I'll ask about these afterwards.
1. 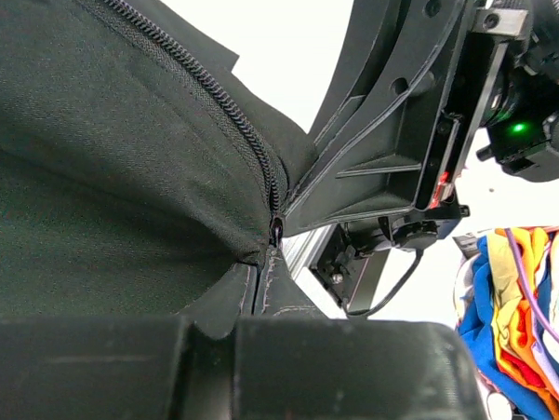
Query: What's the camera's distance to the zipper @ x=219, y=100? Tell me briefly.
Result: Its depth is about 12.6 cm.
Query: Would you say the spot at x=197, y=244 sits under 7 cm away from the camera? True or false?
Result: false
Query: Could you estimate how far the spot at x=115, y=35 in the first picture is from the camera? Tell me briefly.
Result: 12.6 cm.
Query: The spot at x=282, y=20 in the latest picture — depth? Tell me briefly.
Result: The camera is 57.5 cm from the spot at x=282, y=20 in the latest picture.
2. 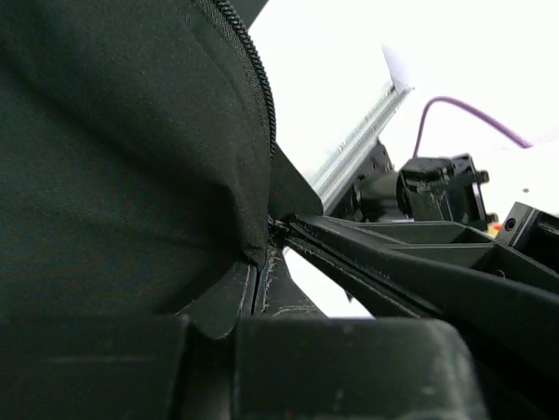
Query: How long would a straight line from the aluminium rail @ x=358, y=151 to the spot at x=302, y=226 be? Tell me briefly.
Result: My estimate is 37.2 cm.
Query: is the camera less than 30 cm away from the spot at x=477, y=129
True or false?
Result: false
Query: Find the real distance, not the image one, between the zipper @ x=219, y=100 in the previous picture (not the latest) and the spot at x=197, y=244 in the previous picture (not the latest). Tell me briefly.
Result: Straight line: 6.0 cm.
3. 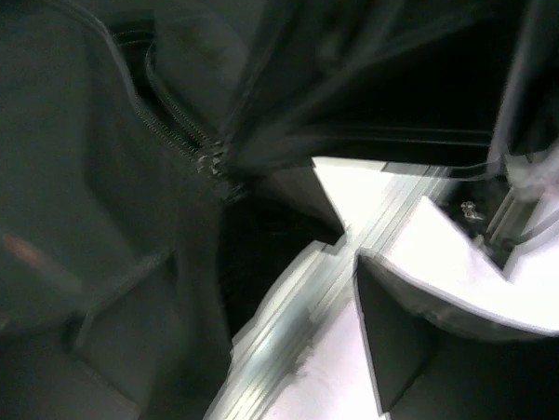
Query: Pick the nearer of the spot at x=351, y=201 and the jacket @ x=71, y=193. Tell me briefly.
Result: The jacket @ x=71, y=193, I think.
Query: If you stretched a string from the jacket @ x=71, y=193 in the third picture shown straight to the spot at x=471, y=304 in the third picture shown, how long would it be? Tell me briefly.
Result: Estimated: 39.4 cm.
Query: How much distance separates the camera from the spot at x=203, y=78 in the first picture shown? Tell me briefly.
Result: Estimated at 12.4 cm.
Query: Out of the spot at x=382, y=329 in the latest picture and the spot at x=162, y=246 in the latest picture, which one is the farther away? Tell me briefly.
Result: The spot at x=162, y=246 in the latest picture, by depth.
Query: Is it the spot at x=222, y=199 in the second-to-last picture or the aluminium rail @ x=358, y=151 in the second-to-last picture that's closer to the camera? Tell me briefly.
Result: The spot at x=222, y=199 in the second-to-last picture is the nearer one.
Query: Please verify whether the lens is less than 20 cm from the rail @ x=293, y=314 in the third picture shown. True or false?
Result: false
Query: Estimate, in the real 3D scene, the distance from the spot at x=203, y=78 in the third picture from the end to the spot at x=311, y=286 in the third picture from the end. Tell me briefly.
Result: Estimated: 33.3 cm.
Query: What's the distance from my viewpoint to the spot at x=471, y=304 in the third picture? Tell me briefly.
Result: 37.7 cm, roughly.
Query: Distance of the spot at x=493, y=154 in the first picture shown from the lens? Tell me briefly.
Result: Estimated at 26.4 cm.
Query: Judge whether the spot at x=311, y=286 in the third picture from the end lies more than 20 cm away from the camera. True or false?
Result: true
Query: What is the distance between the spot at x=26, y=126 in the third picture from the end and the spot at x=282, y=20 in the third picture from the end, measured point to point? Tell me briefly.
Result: Around 52.6 cm.
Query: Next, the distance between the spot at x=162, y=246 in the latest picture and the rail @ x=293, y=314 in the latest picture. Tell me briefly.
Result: Estimated: 13.1 cm.
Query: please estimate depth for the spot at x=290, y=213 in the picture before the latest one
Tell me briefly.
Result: 15.9 cm, roughly.
